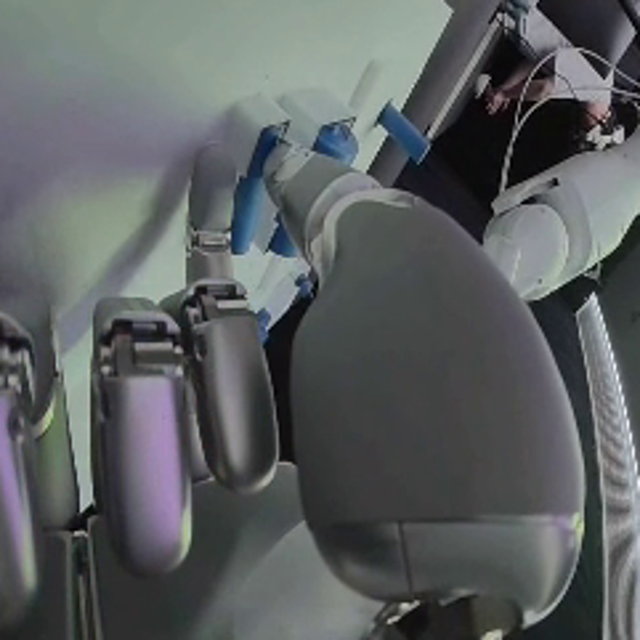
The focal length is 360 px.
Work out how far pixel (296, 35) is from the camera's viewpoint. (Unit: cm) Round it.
11 cm
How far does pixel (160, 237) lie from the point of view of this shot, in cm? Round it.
12 cm
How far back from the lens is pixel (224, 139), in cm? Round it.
12 cm
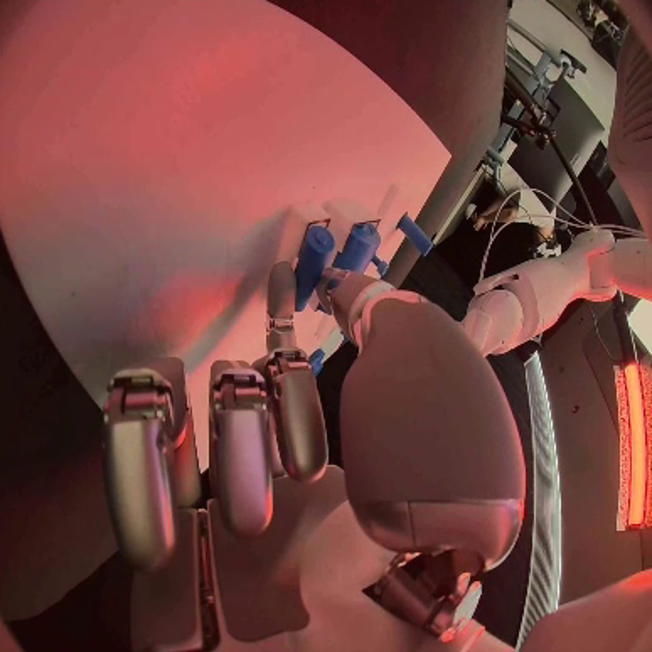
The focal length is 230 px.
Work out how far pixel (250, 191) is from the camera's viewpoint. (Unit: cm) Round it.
8 cm
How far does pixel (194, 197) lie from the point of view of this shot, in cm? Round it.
7 cm
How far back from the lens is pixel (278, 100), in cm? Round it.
6 cm
